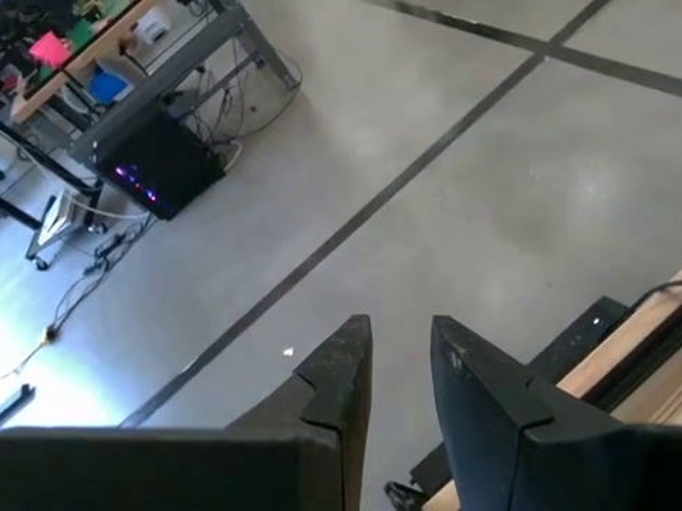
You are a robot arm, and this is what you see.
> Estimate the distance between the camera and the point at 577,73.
1.80 m.
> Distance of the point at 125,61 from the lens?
2.61 m.
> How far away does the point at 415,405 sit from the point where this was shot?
1.38 m.
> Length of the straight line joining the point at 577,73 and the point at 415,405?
1.45 m.
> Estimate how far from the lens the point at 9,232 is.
4.13 m.
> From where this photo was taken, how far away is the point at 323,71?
2.91 m.
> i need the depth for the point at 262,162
2.66 m.
